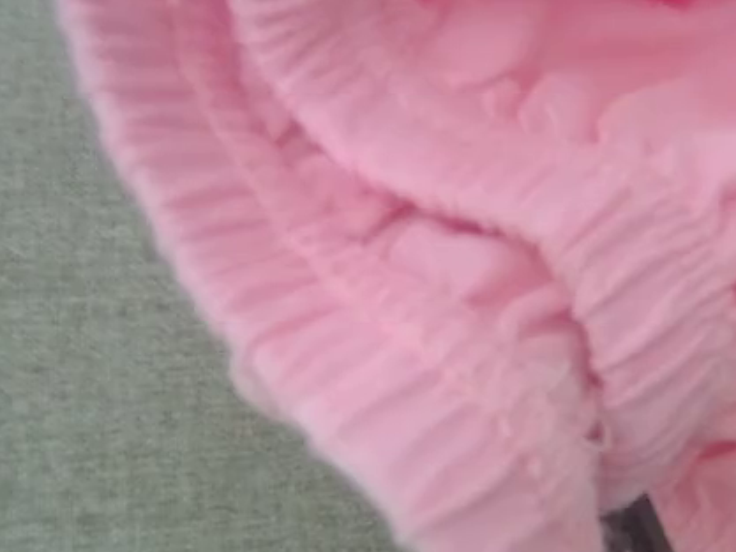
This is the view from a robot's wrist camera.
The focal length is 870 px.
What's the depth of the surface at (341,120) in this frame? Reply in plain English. 10.1 cm or so.
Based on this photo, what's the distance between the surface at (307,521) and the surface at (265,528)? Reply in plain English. Looks like 0.6 cm.
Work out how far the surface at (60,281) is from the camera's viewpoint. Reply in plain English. The surface at (60,281) sits about 14.2 cm away.
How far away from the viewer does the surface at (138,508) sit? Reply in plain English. Around 12.2 cm.
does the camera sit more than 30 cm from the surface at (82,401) No
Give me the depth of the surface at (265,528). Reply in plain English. About 12.0 cm.
